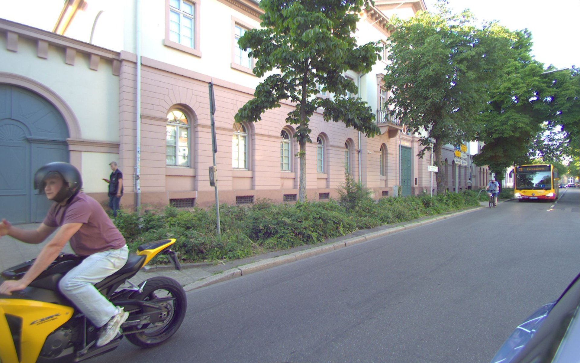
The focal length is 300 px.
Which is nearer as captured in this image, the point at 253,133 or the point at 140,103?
the point at 140,103

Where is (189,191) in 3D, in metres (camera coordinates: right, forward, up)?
(-3.82, 11.88, -0.50)

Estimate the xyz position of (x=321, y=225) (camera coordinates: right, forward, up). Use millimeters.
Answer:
(945, 7932, -1198)

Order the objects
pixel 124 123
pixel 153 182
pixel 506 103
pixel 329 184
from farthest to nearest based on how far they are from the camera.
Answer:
pixel 506 103 → pixel 329 184 → pixel 153 182 → pixel 124 123

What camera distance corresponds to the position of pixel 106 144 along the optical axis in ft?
33.4

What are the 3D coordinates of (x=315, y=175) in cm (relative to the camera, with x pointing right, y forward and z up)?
(174, 1775, 15)

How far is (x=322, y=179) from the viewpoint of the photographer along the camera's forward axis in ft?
61.2

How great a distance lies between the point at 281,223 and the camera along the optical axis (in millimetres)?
7135

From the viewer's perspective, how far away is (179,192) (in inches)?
455

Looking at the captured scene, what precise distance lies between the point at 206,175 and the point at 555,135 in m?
52.8

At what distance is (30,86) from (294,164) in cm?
1145

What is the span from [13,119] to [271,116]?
982 cm

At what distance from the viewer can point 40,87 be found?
8997mm

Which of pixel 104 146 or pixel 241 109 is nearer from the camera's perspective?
pixel 241 109

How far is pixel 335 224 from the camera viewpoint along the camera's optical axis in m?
8.46

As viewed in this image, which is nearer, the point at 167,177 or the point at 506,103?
the point at 167,177

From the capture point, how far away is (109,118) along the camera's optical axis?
10305 millimetres

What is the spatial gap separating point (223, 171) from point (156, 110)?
11.8 ft

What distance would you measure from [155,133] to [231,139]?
3.35 meters

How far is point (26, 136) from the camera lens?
8.91 metres

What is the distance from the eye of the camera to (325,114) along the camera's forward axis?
30.7ft

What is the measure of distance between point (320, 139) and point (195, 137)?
9096 mm

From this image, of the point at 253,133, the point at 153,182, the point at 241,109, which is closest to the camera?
the point at 241,109
